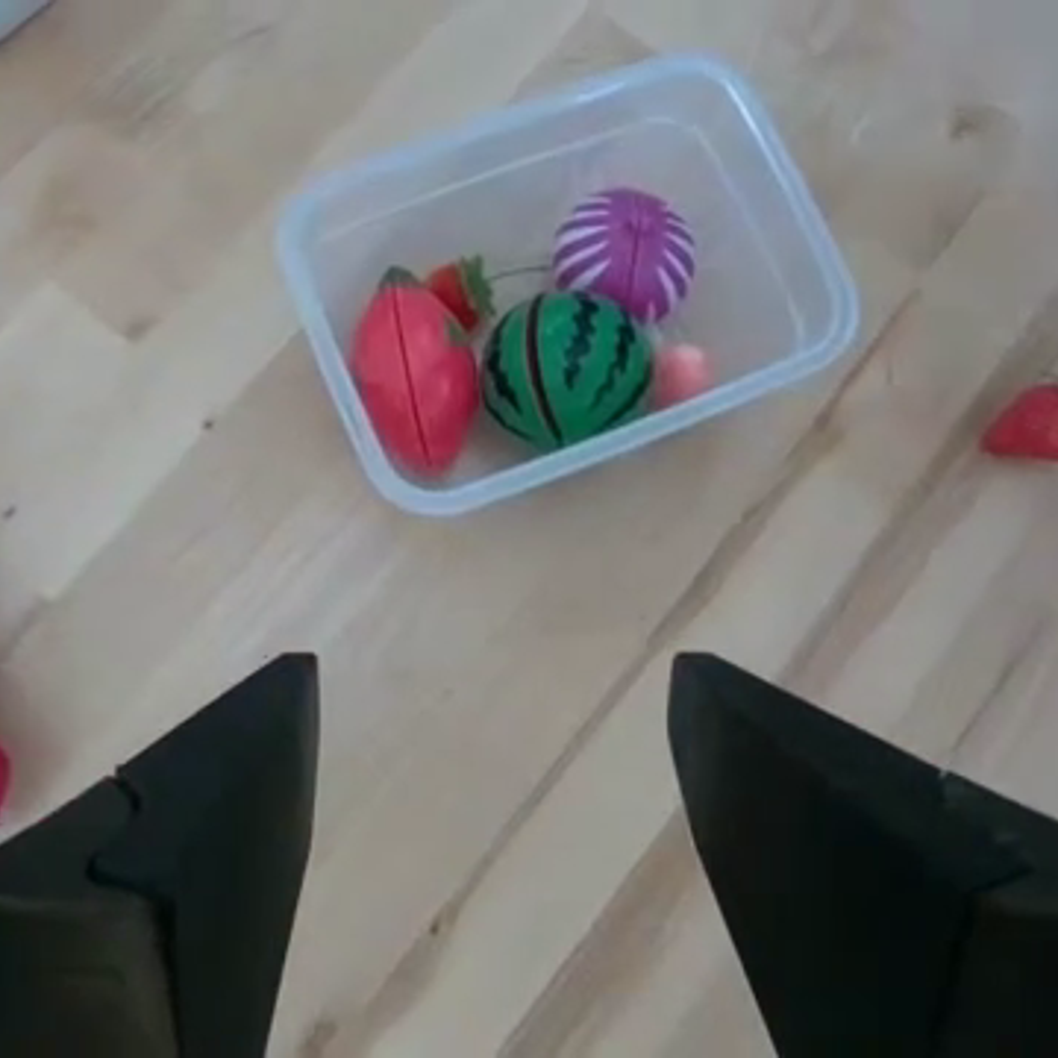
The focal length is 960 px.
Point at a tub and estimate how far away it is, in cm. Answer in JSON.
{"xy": [565, 271], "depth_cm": 36.7}
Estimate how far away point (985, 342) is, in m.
0.401
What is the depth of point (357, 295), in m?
0.393
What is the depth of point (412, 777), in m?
0.360
